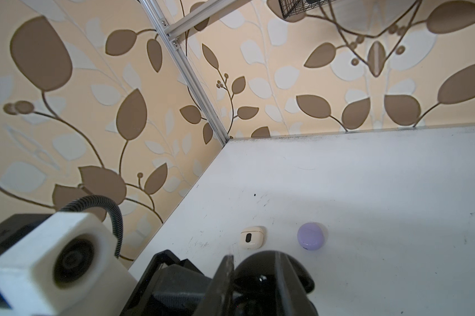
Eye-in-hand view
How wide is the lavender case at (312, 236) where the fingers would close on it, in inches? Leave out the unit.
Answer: 1.9
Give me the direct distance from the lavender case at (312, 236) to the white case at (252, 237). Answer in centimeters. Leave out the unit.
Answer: 12.4
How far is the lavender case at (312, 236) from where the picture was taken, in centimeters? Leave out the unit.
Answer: 35.4
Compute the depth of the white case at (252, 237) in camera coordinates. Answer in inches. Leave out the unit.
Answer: 15.8
